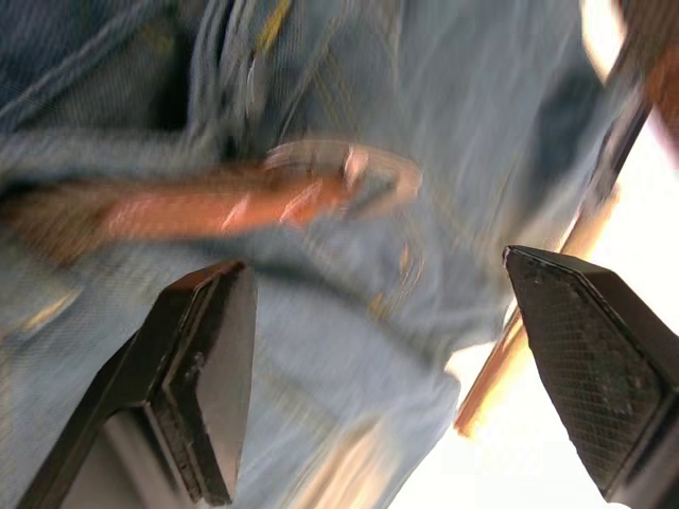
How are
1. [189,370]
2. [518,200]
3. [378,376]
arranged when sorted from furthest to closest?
[518,200], [378,376], [189,370]

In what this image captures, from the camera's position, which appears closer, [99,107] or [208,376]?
[208,376]

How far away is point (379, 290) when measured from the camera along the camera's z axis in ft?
0.725

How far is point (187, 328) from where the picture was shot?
0.218ft

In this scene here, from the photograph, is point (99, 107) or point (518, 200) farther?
point (518, 200)

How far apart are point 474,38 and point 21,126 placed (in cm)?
21.2

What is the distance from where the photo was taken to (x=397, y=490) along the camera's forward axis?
431mm

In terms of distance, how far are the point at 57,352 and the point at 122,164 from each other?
0.055m

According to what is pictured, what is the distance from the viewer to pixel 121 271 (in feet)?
0.365

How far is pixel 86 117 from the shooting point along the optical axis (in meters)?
0.092

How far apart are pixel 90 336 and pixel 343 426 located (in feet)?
0.627

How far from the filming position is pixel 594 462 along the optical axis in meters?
0.070

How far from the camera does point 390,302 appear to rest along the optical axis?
0.233m

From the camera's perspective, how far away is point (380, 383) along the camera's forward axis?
0.265m

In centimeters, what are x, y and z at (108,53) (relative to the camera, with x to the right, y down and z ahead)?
(-5.2, -4.4, 9.2)

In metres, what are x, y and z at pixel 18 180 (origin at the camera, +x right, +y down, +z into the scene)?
(-0.066, -0.014, 0.086)

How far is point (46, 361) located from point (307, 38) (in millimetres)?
121
